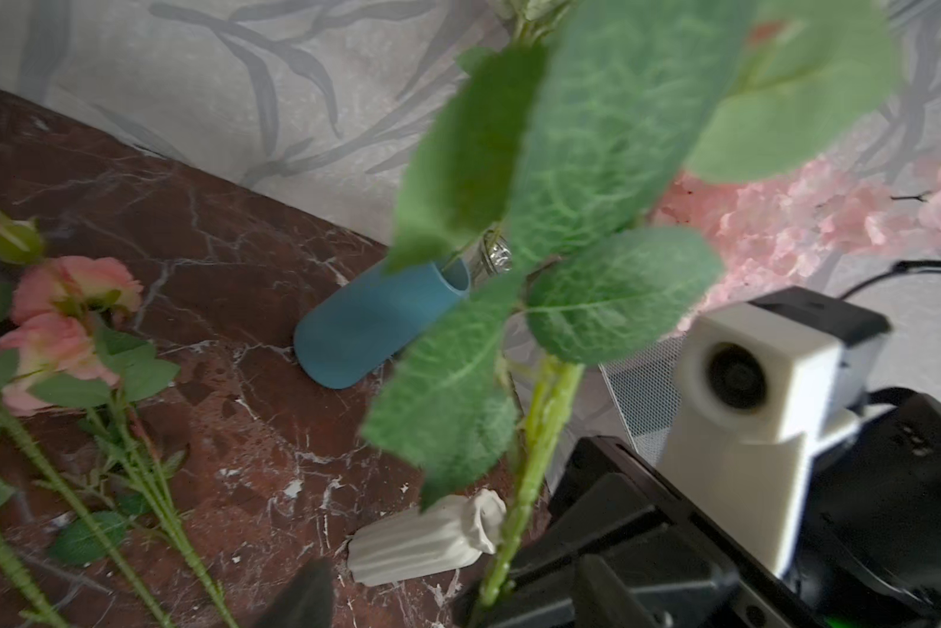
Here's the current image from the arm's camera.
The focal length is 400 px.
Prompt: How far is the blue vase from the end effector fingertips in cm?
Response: 34 centimetres.

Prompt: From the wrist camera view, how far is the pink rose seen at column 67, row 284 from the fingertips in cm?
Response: 36 centimetres.

